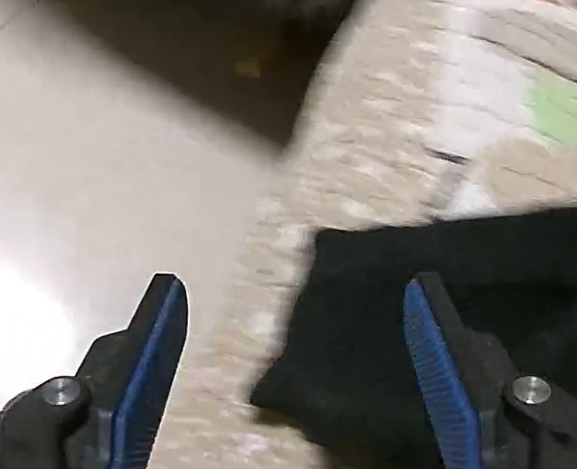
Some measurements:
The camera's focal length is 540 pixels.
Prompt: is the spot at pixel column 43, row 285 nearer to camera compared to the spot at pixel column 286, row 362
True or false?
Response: false

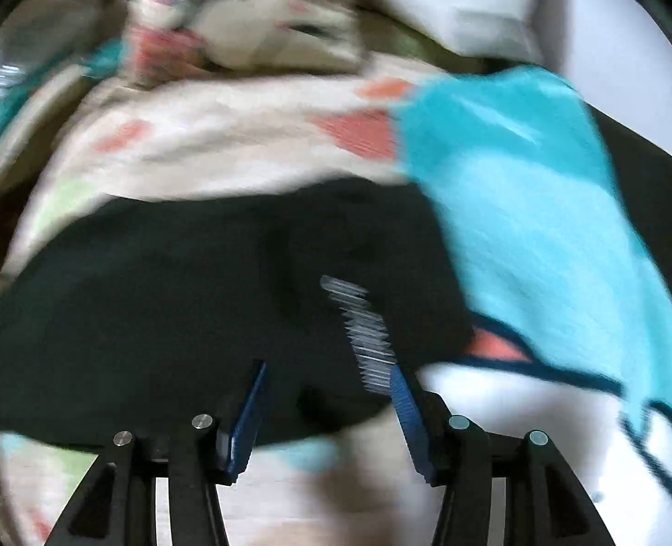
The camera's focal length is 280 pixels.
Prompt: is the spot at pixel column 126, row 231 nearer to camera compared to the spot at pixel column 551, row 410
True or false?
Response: false

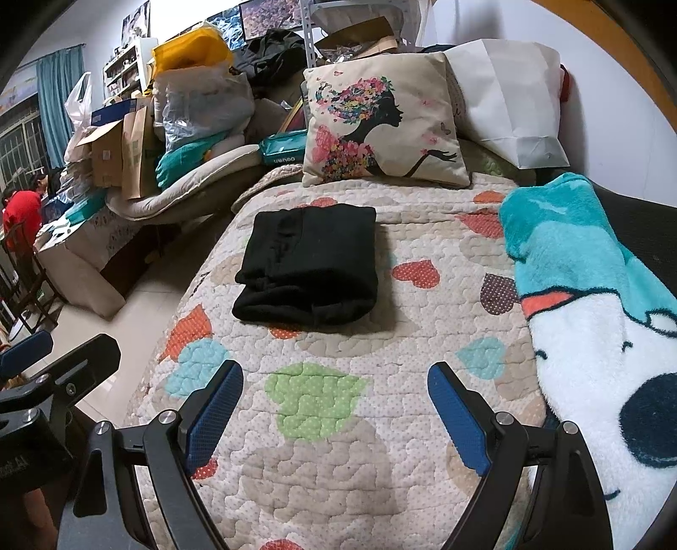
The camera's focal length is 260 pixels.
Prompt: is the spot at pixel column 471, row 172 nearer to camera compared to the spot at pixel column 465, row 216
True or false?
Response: false

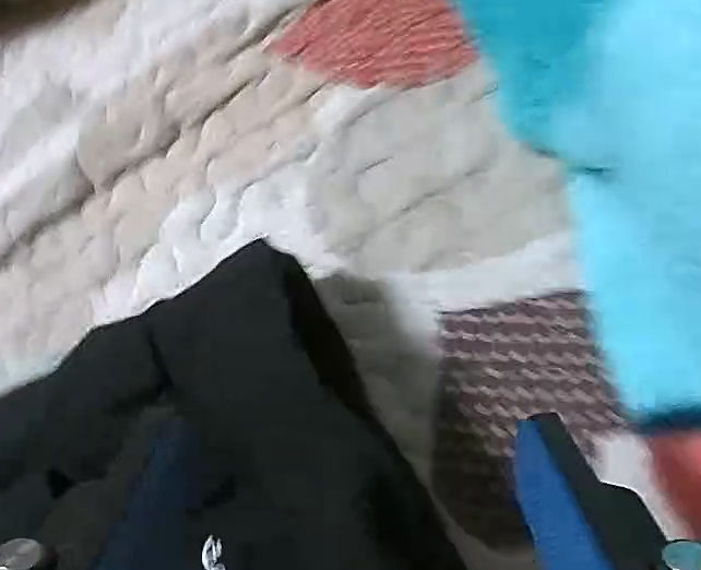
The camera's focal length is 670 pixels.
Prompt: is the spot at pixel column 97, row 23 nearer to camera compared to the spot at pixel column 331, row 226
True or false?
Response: false

